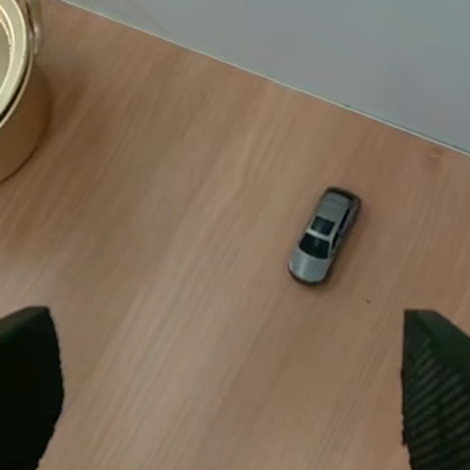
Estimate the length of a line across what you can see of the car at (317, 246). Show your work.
Real size ≈ 6.7 cm
Edges: (301, 283), (345, 189)
Size in the image = √((345 - 301)² + (283 - 189)²) = 104 px
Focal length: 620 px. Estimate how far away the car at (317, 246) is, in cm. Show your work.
Distance from the camera = focal length × real size / size in the image = 620 × 6.7 / 104 = 39.9 cm
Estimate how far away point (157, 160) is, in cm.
45.5
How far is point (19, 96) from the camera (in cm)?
41.0
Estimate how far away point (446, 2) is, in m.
0.298
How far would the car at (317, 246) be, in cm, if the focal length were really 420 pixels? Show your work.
Distance from the camera = focal length × real size / size in the image = 420 × 6.7 / 104 = 27.1 cm
